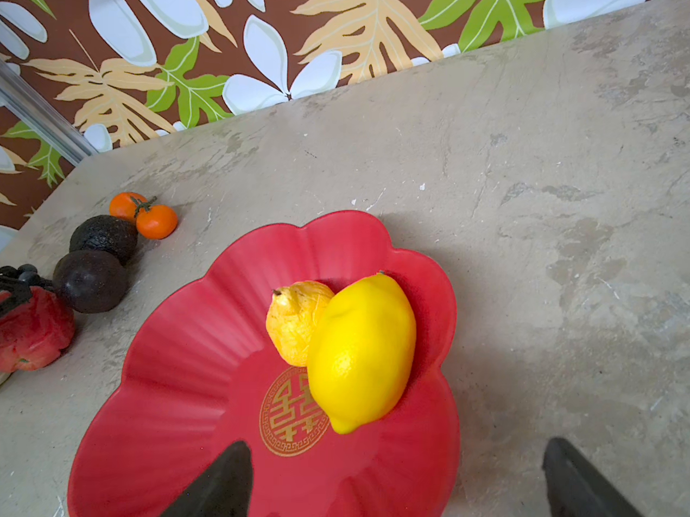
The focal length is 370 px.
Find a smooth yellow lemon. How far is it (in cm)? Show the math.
Location: (364, 339)
Edge pixels: (308, 378), (415, 327)
Span in the image = √((415 - 308)² + (378 - 327)²) = 119 px
Real span ≈ 6.6 cm
Distance from the camera = focal length · real span / span in the image = 370 · 6.6 / 119 = 20.5 cm
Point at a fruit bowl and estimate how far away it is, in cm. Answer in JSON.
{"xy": [349, 497], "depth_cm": 20.7}
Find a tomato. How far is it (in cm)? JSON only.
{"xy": [27, 337], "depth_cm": 33.9}
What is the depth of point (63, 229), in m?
0.551
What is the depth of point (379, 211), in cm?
34.9
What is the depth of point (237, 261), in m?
0.303
